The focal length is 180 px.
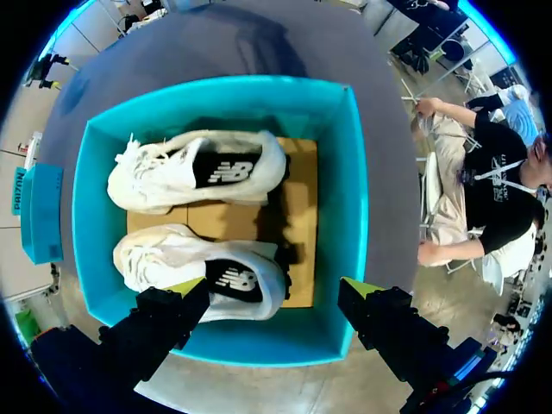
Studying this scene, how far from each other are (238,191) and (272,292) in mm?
109

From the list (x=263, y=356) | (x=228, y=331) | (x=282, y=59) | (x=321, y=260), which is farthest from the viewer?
(x=282, y=59)

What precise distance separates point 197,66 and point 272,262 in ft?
1.40

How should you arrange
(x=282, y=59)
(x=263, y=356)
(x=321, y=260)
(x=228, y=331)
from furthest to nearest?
(x=282, y=59) → (x=321, y=260) → (x=228, y=331) → (x=263, y=356)

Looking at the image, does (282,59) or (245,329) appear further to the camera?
(282,59)

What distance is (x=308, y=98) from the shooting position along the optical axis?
0.17 meters

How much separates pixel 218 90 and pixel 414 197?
15.40 inches

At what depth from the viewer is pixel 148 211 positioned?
0.796 feet

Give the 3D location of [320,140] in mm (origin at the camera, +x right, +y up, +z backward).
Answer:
(72, 111, -265)

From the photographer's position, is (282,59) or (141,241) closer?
(141,241)

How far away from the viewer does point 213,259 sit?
18.2cm

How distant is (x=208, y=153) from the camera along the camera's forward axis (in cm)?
23.4

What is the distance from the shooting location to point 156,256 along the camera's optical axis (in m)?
0.19

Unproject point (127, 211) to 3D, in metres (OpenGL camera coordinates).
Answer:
(-0.285, -0.001, -0.268)

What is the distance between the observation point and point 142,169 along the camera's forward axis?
0.18 metres

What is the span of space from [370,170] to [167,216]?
1.200 ft

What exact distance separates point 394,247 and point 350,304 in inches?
11.12

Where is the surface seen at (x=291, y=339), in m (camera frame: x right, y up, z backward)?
(0.021, -0.162, -0.189)

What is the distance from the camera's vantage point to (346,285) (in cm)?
9.6

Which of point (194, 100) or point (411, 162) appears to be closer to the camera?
point (194, 100)

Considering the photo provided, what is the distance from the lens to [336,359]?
5.66 inches

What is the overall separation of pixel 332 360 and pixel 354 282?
136 mm

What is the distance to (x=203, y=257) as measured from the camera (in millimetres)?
180
